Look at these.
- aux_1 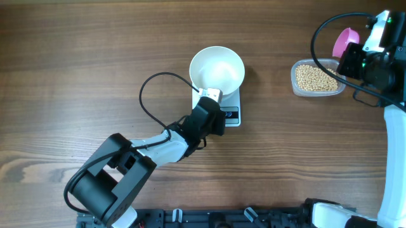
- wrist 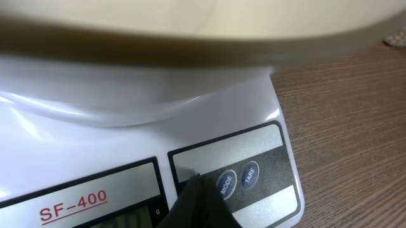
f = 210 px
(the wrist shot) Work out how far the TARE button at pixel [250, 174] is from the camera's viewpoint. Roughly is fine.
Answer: 11 cm
